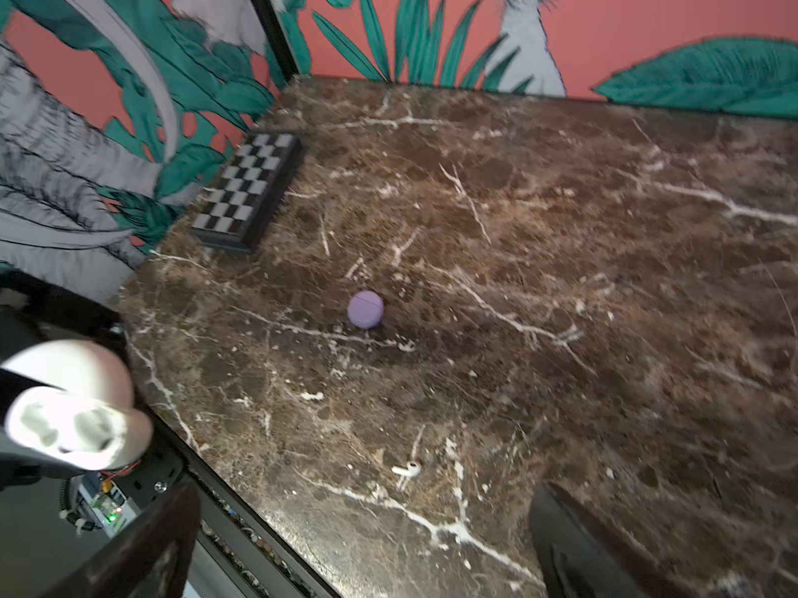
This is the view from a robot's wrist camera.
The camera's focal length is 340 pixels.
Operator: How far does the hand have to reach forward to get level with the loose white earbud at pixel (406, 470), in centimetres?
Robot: The gripper's remaining advance to be level with the loose white earbud at pixel (406, 470) is 19 cm.
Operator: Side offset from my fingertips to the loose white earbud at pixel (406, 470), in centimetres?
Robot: The sideways correction needed to align the end effector with the loose white earbud at pixel (406, 470) is 5 cm to the right.
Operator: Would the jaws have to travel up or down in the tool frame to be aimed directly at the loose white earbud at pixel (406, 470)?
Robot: For pointing at the loose white earbud at pixel (406, 470), the required vertical shift in the gripper's own frame is down.
